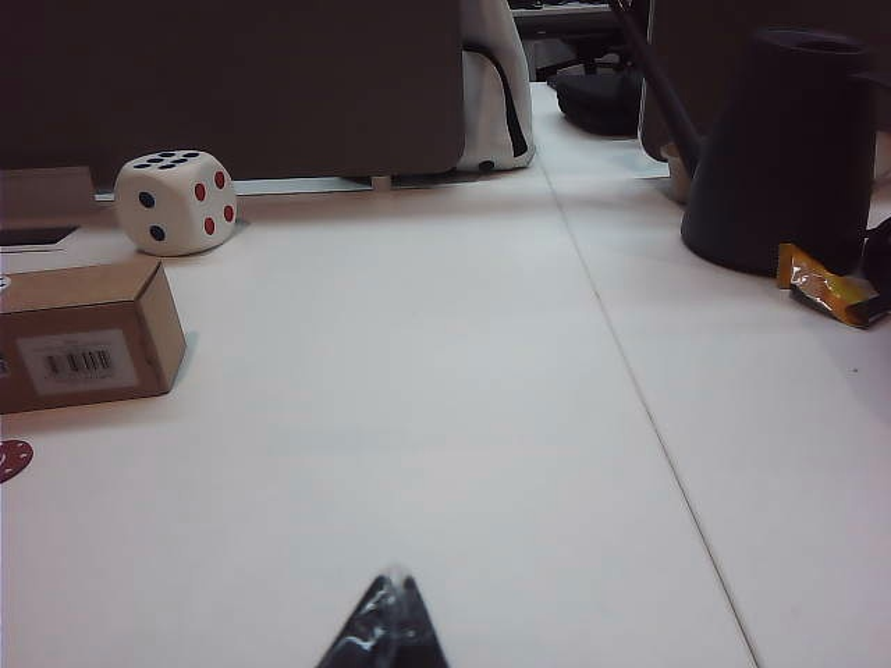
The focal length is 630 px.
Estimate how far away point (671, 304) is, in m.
0.477
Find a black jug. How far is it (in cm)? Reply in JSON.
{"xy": [785, 155], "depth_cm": 47.2}
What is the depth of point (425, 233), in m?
0.627
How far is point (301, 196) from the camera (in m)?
0.745
